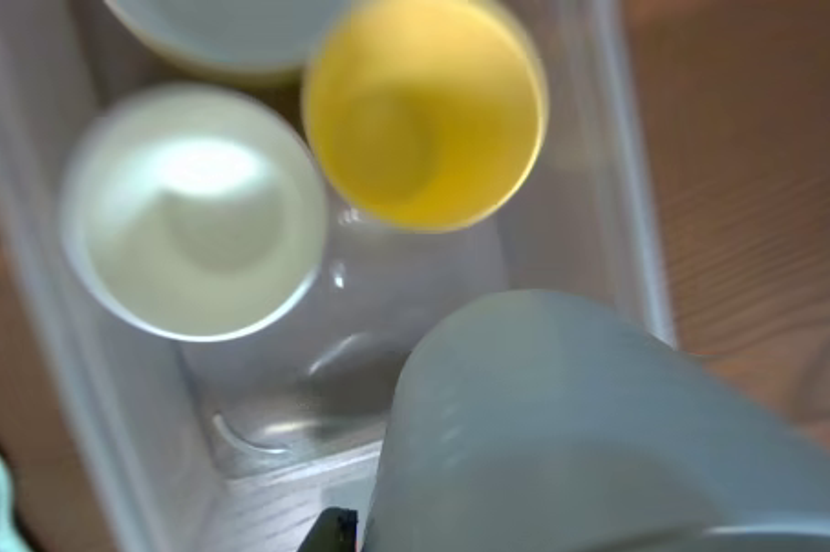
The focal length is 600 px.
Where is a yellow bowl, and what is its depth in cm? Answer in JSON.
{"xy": [414, 46], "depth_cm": 20.4}
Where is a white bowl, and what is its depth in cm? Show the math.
Pixel: (194, 191)
Edge pixels: (62, 191), (324, 234)
Size in the image = √((324 − 62)² + (234 − 191)²) = 266 px
Physical size ≈ 7.6 cm
Depth = focal length × physical size ÷ size in the image = 600 × 7.6 ÷ 266 = 17.1 cm
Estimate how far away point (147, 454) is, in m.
0.27
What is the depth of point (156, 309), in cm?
18.0
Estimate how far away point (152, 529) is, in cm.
19.3
